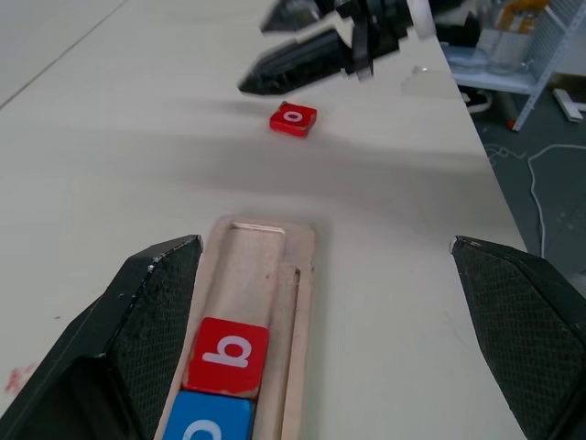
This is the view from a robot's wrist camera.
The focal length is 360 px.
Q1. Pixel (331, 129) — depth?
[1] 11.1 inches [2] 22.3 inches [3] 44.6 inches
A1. 1

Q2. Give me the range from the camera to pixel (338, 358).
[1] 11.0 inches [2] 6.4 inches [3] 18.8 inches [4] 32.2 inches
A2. 2

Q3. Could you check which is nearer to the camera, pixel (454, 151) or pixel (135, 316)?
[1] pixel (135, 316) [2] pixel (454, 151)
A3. 1

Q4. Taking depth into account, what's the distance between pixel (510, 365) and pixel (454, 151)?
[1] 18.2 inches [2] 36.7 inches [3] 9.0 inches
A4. 3

